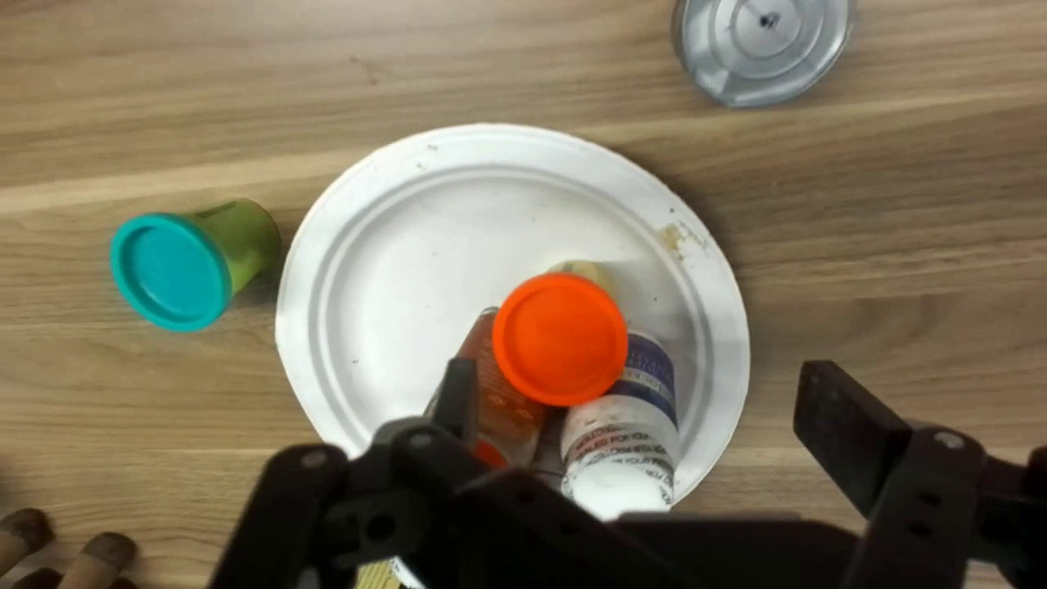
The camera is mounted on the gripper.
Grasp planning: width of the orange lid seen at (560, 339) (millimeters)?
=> 51 millimeters.
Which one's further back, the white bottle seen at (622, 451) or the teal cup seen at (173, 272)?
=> The teal cup.
